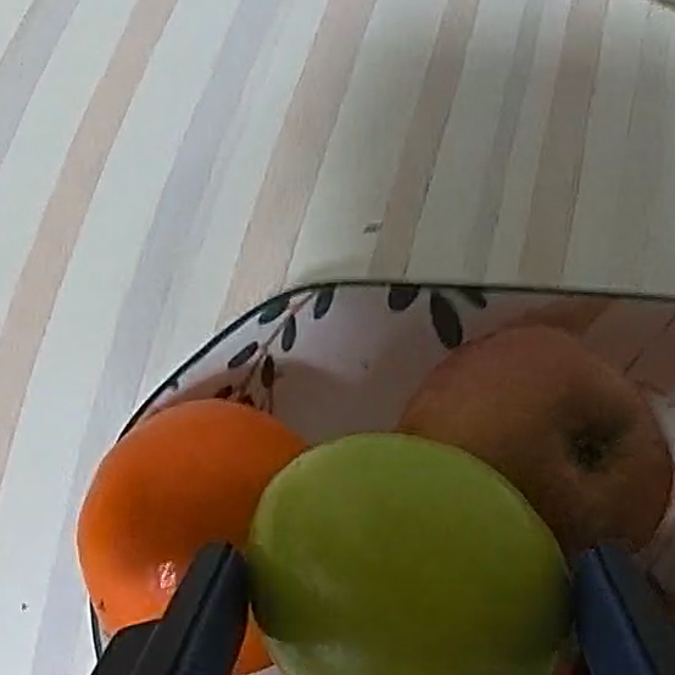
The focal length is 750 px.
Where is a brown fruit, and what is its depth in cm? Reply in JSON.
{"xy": [525, 397], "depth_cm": 15.2}
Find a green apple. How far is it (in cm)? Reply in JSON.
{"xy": [411, 590], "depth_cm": 10.0}
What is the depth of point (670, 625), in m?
0.09
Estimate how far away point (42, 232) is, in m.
0.21
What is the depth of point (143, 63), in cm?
21.9
